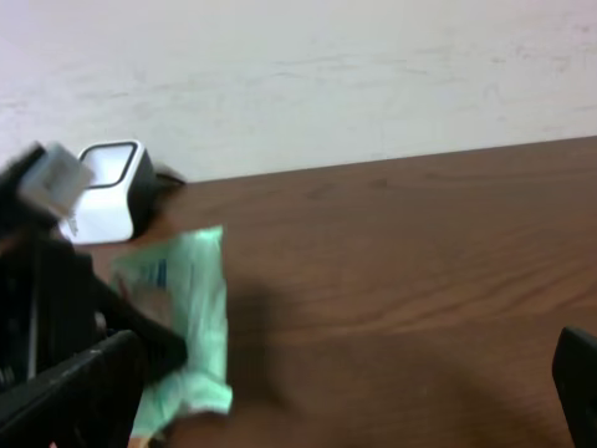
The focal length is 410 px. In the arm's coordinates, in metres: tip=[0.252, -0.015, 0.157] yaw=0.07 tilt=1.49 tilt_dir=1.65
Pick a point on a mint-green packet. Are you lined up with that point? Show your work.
Mint-green packet: at (177, 265)
Spot straight below the gripper: below the picture
Error right in the picture ≈ -0.102 m
Error up in the picture ≈ 0.125 m
Picture right, in the arm's axes = (cos(yaw), sin(yaw)) = (cos(0.07), sin(0.07)) = (0.998, 0.070)
Picture up, in the arm's axes = (-sin(yaw), cos(yaw)) = (-0.070, 0.998)
Move = error right × picture right + error up × picture up = -0.102 × (0.998, 0.070) + 0.125 × (-0.070, 0.998) = (-0.111, 0.118) m
Target = tip + move = (0.252, -0.015) + (-0.111, 0.118) = (0.141, 0.103) m
Distance to move = √((-0.111)² + 0.118²) = 0.162 m
Lined up (within 0.02 m)? 0.162 ≥ 0.02, so no
